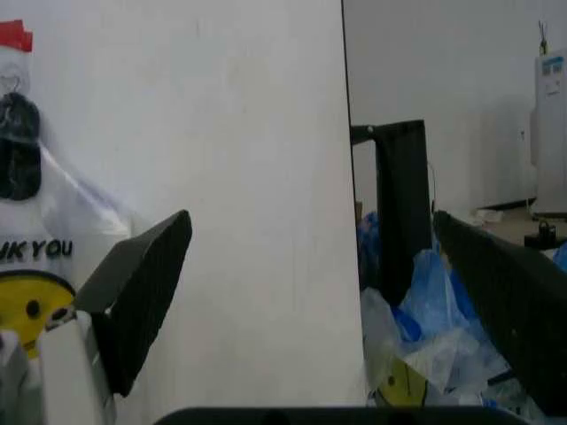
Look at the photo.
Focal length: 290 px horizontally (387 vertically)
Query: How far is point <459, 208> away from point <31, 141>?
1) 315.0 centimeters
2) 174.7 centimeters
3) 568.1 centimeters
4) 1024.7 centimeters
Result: 1
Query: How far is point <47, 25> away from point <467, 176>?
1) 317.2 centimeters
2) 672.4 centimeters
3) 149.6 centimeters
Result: 1
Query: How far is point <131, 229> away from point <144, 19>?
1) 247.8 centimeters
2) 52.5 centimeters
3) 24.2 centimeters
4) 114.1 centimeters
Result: 3
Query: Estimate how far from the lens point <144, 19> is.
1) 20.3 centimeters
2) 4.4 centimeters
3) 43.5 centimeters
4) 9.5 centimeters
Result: 3
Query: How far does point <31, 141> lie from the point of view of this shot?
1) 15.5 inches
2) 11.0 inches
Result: 1
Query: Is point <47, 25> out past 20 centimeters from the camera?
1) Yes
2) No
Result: 1
